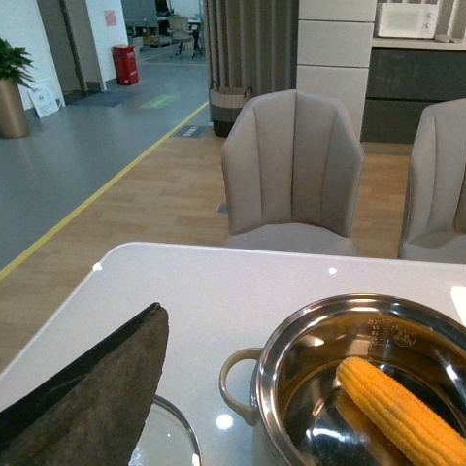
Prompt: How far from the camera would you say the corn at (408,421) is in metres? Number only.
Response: 0.376

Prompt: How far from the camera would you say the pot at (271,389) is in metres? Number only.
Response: 0.355

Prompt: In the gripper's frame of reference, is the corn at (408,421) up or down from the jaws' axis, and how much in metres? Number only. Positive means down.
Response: 0.274

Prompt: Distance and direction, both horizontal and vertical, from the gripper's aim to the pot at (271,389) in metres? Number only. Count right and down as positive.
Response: -0.025, 0.228

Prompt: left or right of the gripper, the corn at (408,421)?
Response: right

